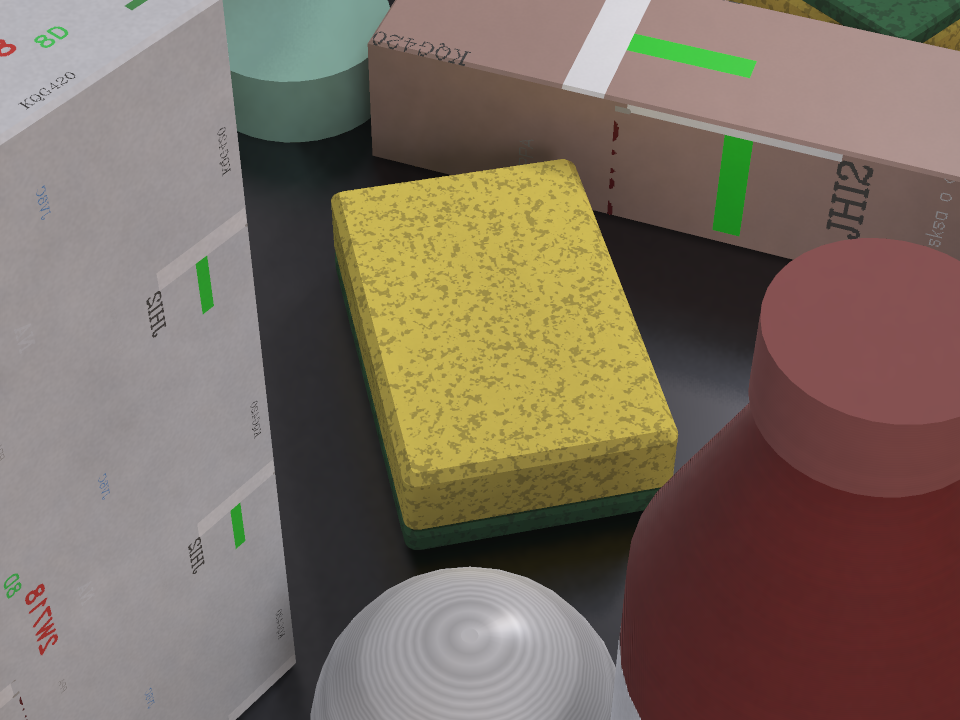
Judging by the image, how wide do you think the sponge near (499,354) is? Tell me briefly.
Best guess: 0.060 meters.
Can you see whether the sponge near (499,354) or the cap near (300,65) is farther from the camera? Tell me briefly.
The cap.
